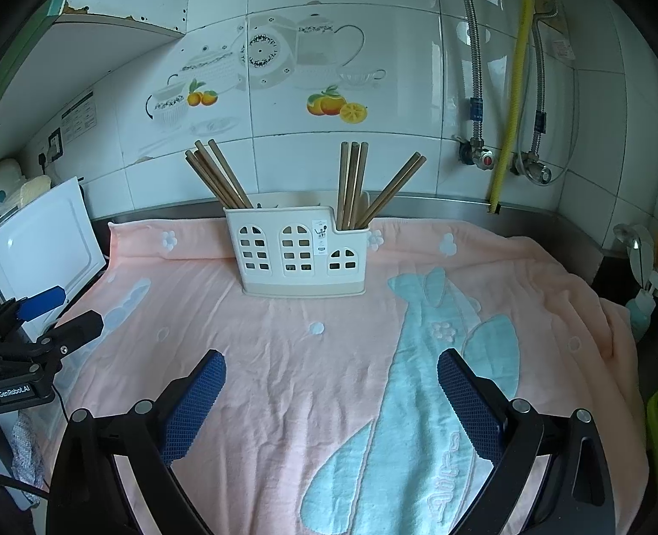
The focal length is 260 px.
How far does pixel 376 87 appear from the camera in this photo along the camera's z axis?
0.356 meters

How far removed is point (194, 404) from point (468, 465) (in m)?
0.246

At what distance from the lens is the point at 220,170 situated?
0.302 metres

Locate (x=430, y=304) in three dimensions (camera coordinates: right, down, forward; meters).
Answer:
(0.153, 0.055, 0.373)

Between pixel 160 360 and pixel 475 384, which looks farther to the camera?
pixel 160 360

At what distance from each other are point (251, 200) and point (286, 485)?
0.373 metres

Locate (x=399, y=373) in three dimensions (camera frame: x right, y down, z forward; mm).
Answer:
(79, 119, 273)

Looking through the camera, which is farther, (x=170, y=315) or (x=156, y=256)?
(x=156, y=256)

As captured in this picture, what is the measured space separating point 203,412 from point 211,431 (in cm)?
18.6

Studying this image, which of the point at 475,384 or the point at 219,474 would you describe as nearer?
the point at 475,384

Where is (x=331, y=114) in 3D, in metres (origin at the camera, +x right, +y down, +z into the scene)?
(0.004, -0.255, 0.388)

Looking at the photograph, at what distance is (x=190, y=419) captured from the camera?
71 millimetres

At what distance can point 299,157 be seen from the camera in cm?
43.2

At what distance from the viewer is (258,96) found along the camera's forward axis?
37.2 centimetres

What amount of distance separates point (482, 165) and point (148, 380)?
1.866 ft

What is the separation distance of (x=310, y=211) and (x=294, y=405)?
0.734 feet

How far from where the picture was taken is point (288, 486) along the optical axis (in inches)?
6.69

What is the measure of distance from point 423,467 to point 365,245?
0.915 ft

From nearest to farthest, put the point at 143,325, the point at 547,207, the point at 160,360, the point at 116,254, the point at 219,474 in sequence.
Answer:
the point at 219,474 < the point at 160,360 < the point at 143,325 < the point at 547,207 < the point at 116,254

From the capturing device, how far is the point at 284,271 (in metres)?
0.370

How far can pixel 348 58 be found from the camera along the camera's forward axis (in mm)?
330

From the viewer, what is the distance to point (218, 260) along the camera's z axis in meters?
0.485

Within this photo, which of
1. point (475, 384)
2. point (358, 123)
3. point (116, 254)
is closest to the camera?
point (475, 384)
